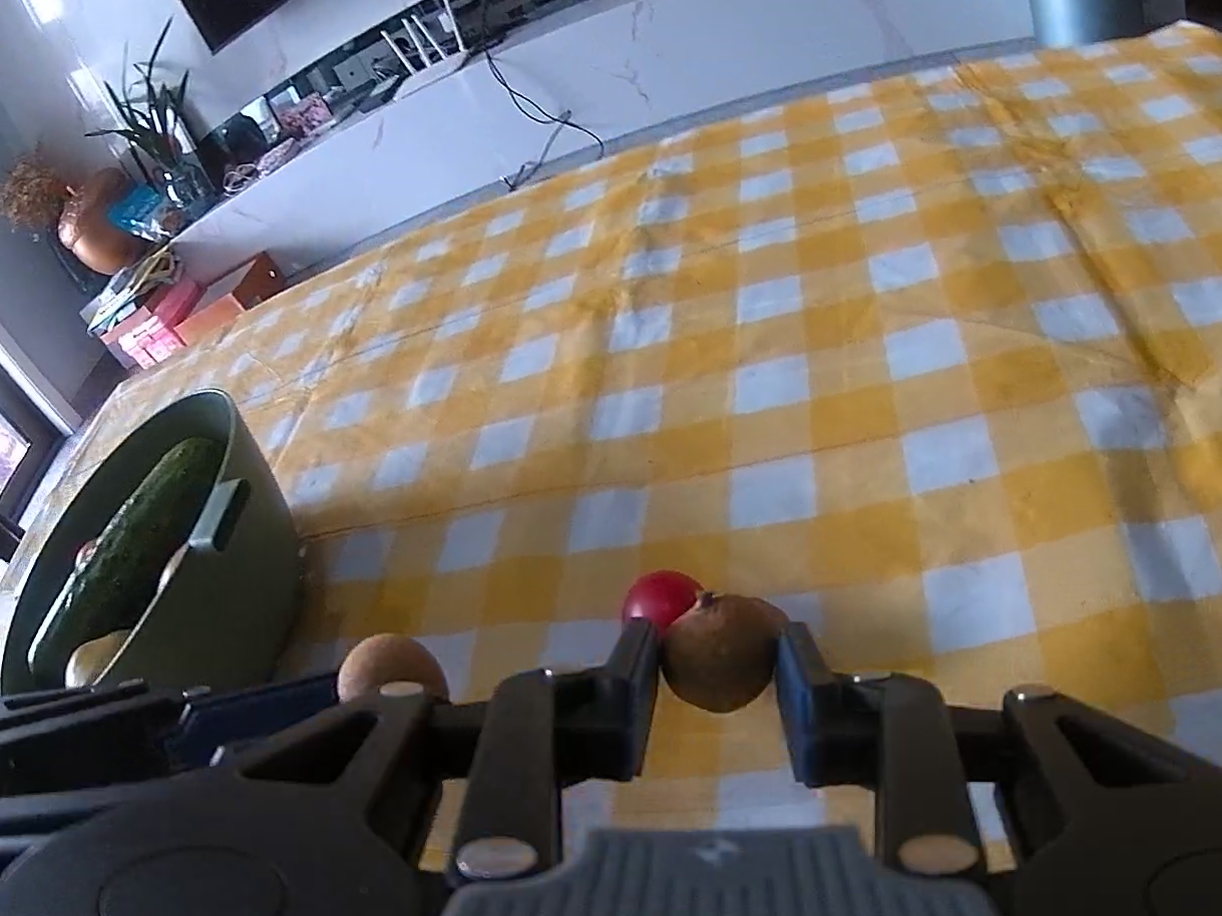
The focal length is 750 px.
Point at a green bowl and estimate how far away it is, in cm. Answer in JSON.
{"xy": [221, 621], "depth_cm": 23.8}
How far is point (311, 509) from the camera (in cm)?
35.3
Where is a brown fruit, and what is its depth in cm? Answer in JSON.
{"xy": [722, 644], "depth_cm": 14.1}
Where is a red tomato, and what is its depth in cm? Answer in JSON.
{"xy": [661, 594], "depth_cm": 22.1}
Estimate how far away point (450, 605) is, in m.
0.276
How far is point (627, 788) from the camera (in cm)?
20.5
